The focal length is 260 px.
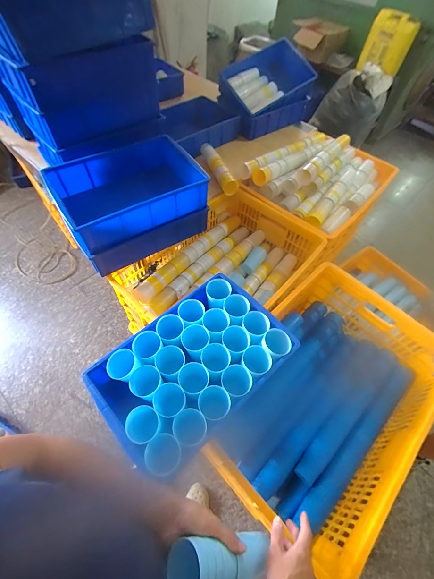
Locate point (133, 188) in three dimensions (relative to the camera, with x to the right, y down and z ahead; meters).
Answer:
(-0.260, -0.315, 0.824)

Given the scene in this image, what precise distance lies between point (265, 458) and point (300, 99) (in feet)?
4.676

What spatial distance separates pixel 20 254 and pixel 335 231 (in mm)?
1778

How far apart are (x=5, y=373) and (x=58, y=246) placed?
2.571 ft

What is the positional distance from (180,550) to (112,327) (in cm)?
123.5

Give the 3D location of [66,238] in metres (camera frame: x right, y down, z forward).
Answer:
(-0.970, -0.327, 1.700)

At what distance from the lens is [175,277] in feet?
2.982

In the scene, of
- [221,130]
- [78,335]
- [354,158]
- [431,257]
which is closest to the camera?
[221,130]

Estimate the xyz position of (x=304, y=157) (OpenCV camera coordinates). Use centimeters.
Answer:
(34.6, -52.2, 104.7)

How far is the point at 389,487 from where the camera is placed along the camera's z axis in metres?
0.558

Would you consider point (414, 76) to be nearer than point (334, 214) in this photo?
No

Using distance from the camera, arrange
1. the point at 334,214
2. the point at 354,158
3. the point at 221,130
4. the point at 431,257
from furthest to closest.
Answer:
the point at 431,257 → the point at 354,158 → the point at 221,130 → the point at 334,214

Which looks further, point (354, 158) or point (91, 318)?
point (91, 318)

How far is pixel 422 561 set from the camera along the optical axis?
1012mm

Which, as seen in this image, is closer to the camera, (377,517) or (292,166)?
(377,517)

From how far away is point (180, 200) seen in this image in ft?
2.386

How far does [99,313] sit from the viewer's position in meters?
1.490

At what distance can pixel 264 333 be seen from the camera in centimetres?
59.5

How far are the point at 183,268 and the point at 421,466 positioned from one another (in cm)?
138.3

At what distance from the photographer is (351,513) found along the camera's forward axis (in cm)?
59.5

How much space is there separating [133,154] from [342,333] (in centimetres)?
88.5

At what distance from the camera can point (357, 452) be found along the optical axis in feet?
2.355

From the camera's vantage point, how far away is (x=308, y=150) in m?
1.109
